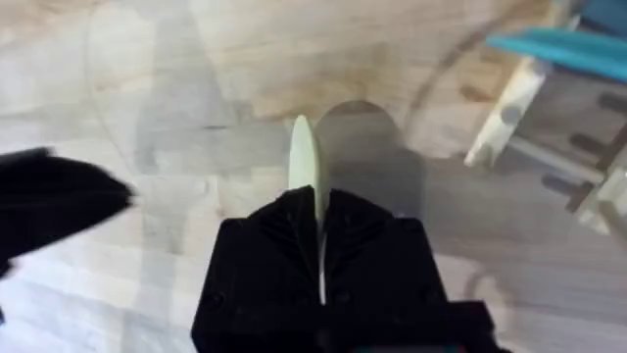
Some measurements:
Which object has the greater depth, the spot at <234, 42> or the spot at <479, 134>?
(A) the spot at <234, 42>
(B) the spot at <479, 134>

A

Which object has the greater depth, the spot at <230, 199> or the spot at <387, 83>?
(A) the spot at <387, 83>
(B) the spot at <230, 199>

B

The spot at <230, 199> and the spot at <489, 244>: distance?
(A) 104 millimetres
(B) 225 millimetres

B

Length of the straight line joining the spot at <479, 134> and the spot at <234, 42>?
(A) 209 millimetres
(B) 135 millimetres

A

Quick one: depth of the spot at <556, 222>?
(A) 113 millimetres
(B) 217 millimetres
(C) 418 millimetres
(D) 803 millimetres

B

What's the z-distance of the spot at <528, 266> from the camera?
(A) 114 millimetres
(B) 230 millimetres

B

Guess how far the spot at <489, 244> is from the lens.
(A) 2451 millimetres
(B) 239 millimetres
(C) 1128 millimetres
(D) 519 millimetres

B

